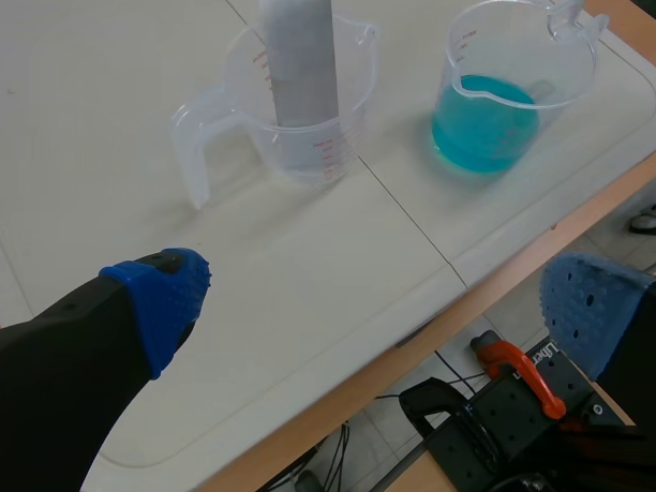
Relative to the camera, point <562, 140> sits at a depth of 335 mm.
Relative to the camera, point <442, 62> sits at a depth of 368 mm.
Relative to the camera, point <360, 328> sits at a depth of 280 mm.
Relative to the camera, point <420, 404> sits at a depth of 532 mm.
